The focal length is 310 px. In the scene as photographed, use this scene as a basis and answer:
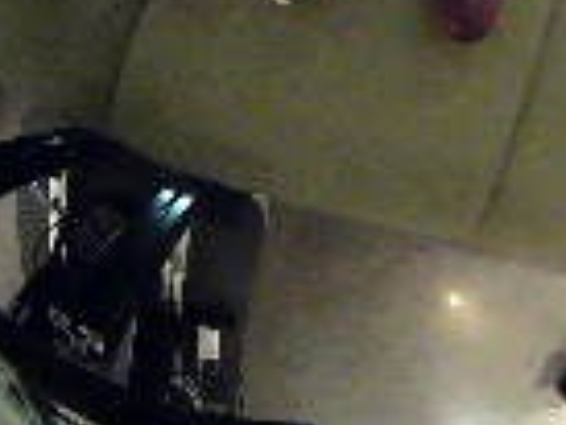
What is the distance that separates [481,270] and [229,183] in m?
1.027

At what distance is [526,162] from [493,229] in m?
0.130

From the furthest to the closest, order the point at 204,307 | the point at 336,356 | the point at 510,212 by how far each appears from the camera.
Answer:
the point at 336,356, the point at 204,307, the point at 510,212

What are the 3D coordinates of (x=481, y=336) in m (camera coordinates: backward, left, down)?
(-1.139, -0.757, 0.582)

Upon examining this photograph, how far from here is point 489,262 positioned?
40.28 inches

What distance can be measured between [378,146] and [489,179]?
0.644ft

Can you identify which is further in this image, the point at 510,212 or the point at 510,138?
the point at 510,212

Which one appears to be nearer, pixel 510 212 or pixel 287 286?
pixel 510 212

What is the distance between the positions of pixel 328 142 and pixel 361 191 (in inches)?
3.24

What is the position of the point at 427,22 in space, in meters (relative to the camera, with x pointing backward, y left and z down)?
(-0.325, -0.167, -0.246)

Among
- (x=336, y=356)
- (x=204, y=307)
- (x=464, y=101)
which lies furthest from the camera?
(x=336, y=356)

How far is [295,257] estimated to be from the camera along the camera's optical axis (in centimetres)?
100.0

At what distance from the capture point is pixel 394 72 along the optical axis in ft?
1.160

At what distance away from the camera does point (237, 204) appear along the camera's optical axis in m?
0.553

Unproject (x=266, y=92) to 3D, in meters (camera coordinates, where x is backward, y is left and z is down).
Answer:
(-0.372, 0.026, -0.136)

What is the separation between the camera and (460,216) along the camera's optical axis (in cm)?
43.5

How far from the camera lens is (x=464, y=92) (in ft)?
1.173

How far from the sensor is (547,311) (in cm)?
112.9

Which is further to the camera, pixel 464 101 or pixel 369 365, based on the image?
pixel 369 365

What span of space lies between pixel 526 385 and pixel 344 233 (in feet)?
4.716

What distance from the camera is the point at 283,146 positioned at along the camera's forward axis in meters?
0.397

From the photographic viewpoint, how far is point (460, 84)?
354mm

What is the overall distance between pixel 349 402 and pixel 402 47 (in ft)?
4.340
